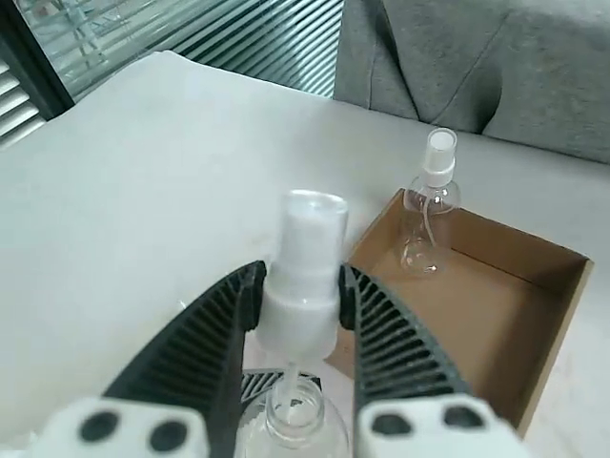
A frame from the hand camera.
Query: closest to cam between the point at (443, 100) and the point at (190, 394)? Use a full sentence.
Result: Of the point at (443, 100) and the point at (190, 394), nearest the camera position is the point at (190, 394).
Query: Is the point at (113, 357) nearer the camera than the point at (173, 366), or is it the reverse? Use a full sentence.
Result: The point at (113, 357) and the point at (173, 366) differ in depth, and the closer of them is the point at (173, 366).
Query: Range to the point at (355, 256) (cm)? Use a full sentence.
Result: From where the picture was taken, the point at (355, 256) is about 41.2 centimeters away.
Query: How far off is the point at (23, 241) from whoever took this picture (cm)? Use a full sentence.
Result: The estimated depth of the point at (23, 241) from the camera is 53.7 centimeters.
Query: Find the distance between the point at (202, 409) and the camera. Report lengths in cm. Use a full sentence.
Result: Looking through the camera, the point at (202, 409) is about 8.5 centimeters away.
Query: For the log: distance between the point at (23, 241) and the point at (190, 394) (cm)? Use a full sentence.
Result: The direct distance between the point at (23, 241) and the point at (190, 394) works out to 56.2 centimeters.
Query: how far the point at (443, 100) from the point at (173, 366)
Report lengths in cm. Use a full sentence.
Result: In the real scene, the point at (443, 100) and the point at (173, 366) are separated by 53.6 centimeters, point to point.
